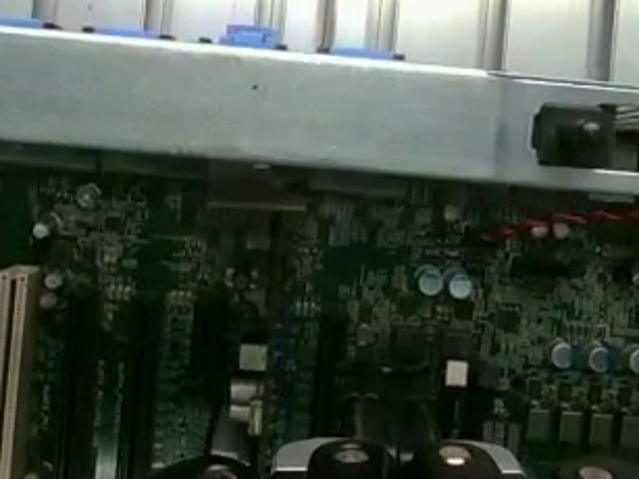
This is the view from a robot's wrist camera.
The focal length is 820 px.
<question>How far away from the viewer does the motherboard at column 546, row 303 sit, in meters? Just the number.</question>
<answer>0.28</answer>
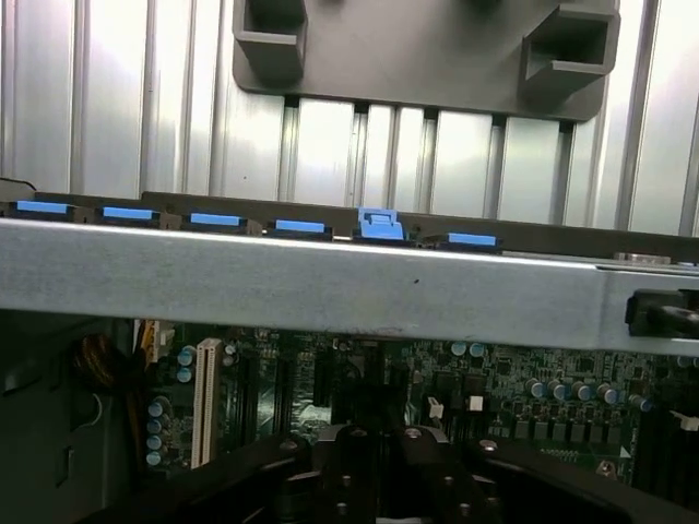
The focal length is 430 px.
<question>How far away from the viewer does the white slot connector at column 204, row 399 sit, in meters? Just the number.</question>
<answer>0.23</answer>
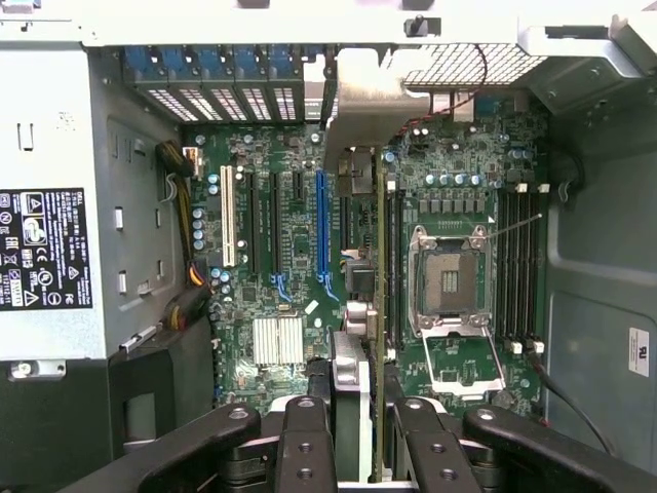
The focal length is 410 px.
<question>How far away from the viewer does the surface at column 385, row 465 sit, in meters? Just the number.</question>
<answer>0.11</answer>
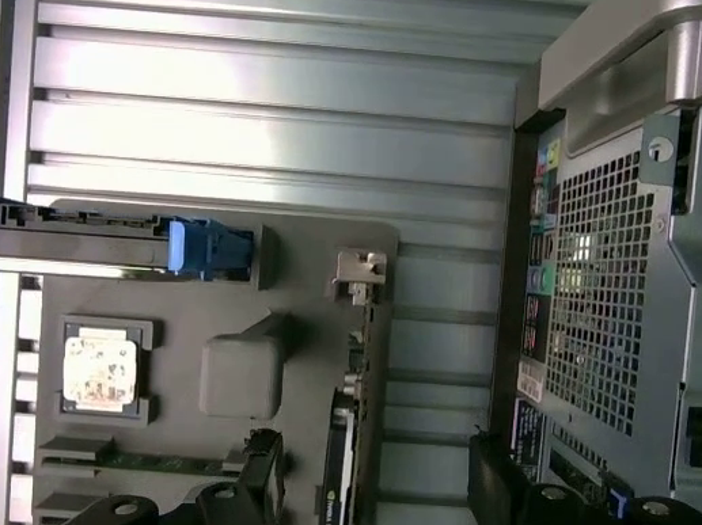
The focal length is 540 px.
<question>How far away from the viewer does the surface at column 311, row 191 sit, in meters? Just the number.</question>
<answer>0.34</answer>
